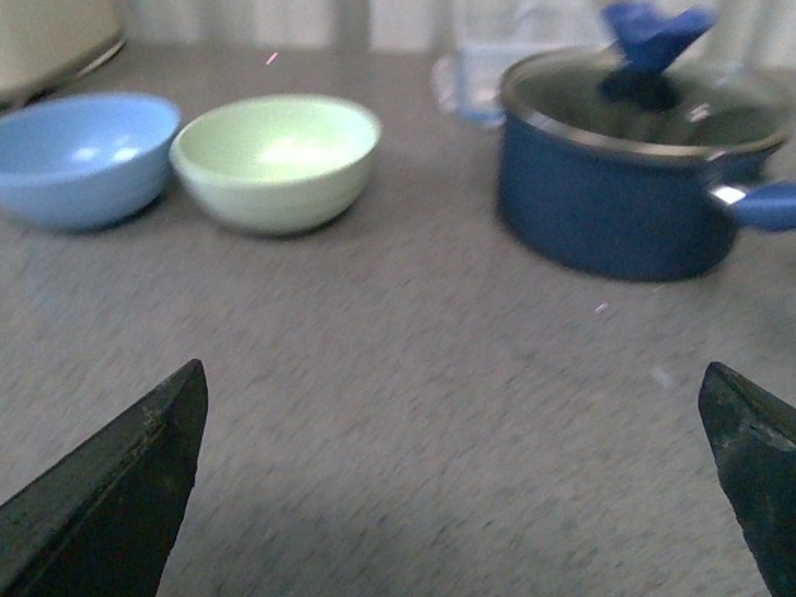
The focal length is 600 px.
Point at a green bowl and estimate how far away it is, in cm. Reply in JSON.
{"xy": [272, 166], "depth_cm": 45.6}
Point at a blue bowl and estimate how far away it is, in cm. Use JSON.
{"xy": [100, 171], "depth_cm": 36.3}
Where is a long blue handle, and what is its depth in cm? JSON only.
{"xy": [777, 205], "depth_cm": 28.1}
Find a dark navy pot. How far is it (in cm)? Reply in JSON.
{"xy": [653, 205], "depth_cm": 32.0}
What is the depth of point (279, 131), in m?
0.457
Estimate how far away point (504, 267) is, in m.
0.369
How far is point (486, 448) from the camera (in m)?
0.261
